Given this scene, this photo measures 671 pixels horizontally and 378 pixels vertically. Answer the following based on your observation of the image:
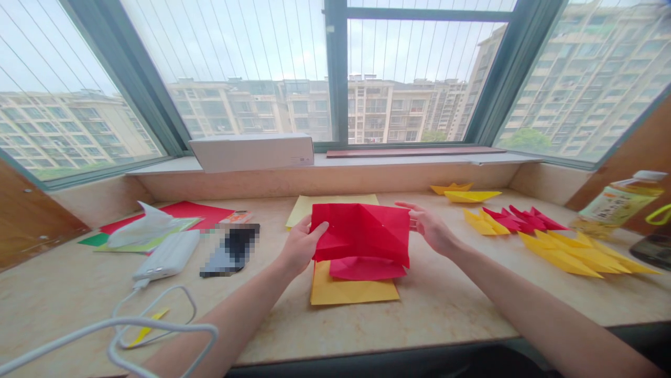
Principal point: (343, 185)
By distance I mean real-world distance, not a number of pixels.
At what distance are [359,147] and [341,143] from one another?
9.7 centimetres

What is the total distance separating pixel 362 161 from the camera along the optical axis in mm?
669

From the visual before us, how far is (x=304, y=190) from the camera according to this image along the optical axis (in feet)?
2.22

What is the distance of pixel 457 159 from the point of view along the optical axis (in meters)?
0.67

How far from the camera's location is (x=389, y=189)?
701 mm

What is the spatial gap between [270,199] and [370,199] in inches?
16.11

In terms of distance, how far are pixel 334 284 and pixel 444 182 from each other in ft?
2.17

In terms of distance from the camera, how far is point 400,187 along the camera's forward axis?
69.8cm

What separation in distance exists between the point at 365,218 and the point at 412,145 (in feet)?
2.34

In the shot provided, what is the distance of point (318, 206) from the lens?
13.36 inches

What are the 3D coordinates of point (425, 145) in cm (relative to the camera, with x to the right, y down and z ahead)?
(42.6, -27.7, 86.4)

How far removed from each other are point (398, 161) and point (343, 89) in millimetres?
452

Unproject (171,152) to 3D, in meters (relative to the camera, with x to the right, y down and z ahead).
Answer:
(-0.784, -0.205, 0.752)

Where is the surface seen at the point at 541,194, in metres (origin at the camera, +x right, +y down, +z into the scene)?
(0.758, 0.041, 0.636)

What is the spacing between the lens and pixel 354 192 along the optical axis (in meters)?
0.69

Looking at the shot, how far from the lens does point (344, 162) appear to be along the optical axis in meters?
0.66

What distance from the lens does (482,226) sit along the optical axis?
0.44 m

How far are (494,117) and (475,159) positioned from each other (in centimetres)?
38.9
